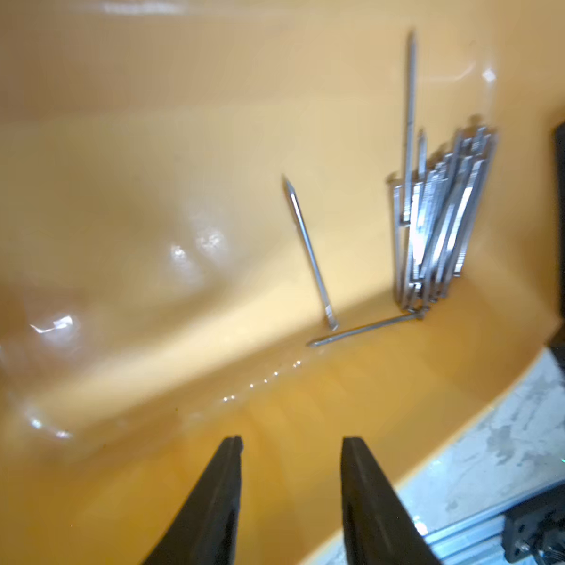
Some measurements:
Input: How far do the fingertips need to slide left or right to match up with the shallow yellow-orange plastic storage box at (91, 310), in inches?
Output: I'd say 3.2 inches left.
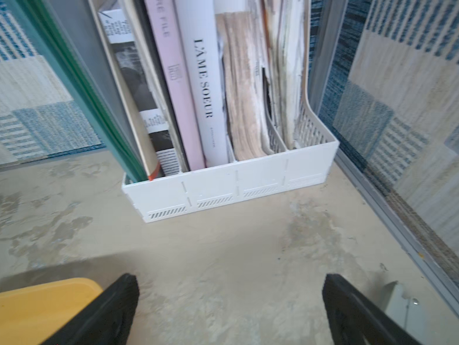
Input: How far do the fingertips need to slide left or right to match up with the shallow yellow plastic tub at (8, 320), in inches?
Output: I'd say 11.0 inches left.
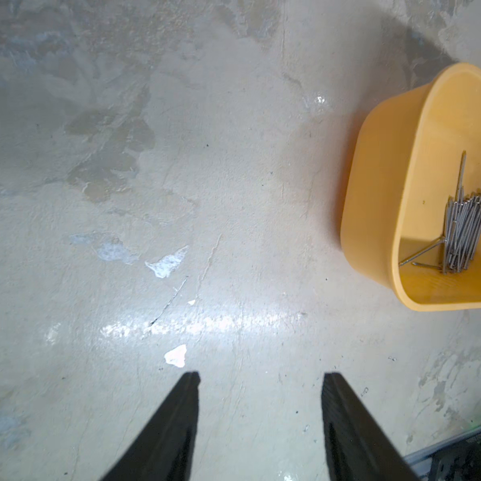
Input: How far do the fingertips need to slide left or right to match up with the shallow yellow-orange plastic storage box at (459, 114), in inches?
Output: I'd say 7.1 inches right.
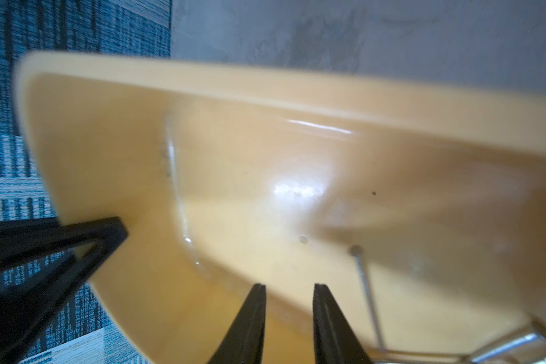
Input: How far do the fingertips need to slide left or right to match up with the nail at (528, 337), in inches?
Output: I'd say 4.4 inches right.
